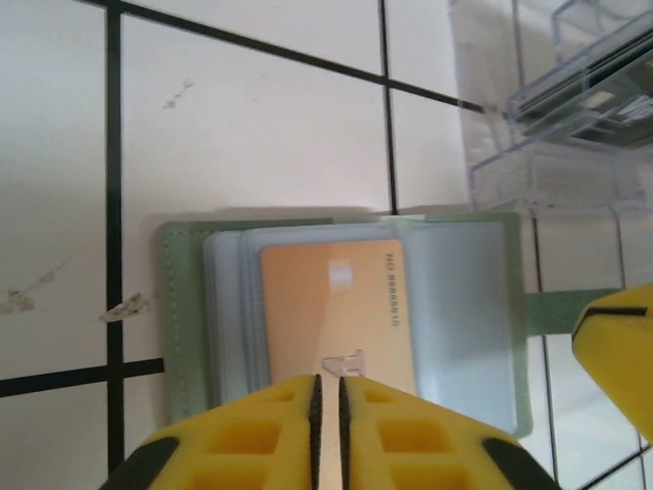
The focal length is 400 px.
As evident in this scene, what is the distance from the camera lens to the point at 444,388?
0.508 feet

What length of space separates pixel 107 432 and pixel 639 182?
0.347 m

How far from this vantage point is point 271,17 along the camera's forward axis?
0.137 metres

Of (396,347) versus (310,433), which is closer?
(310,433)

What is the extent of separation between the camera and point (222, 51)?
12.7 centimetres

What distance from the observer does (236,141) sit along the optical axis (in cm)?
12.7

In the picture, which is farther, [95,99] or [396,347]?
[396,347]

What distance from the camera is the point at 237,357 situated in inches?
4.50

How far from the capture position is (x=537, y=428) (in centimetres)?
19.9

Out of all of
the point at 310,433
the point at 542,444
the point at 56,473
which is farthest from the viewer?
the point at 542,444

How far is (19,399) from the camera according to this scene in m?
0.092

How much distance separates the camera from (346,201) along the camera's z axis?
14.8 cm

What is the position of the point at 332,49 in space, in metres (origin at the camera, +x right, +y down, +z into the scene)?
(0.003, -0.074, 0.150)

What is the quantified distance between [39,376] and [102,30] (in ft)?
0.298

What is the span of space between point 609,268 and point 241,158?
24.8 centimetres

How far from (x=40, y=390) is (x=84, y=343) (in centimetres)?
1.3

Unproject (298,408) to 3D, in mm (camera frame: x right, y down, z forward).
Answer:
(-5, 30, 74)

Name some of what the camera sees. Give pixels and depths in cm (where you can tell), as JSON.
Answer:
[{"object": "clear sleeves", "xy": [458, 306]}, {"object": "orange credit card", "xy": [331, 306], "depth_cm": 12.7}, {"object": "white-tiled table", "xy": [255, 123], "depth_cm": 13.1}, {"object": "clear plastic box", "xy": [551, 133]}, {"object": "open card holder", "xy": [176, 306], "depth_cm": 11.2}]
